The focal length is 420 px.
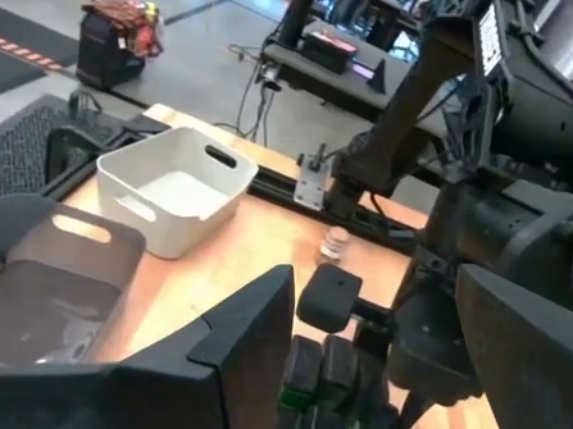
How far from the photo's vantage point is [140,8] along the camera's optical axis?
2.671 meters

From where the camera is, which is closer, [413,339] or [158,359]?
[158,359]

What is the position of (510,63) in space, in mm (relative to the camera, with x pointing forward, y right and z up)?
(268, 154, 104)

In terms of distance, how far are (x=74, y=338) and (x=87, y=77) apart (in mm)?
2539

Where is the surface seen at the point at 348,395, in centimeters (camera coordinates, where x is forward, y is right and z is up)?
(37.4, 5.7, -16.6)

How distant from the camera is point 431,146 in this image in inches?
38.70

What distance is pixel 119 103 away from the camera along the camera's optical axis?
97.25 inches

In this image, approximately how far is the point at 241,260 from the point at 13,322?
0.853ft

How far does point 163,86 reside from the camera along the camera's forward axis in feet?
9.299

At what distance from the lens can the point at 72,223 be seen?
450 mm

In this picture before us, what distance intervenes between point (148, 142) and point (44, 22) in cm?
306.8

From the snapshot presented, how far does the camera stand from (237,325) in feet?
0.235

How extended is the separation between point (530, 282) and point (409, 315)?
8.7 centimetres

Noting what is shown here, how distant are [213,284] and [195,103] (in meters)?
2.441

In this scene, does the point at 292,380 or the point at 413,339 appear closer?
the point at 413,339

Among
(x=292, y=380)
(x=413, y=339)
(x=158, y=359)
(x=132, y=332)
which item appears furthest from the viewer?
(x=132, y=332)

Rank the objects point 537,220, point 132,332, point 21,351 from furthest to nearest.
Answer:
point 132,332 → point 21,351 → point 537,220

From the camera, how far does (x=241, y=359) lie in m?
0.067

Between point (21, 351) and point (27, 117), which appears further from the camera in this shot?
point (27, 117)

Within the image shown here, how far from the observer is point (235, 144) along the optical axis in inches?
32.30

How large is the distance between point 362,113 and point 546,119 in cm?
74.6

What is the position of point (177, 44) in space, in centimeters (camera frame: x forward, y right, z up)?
(349.8, -87.4, 138.6)

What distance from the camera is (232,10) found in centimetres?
495.8
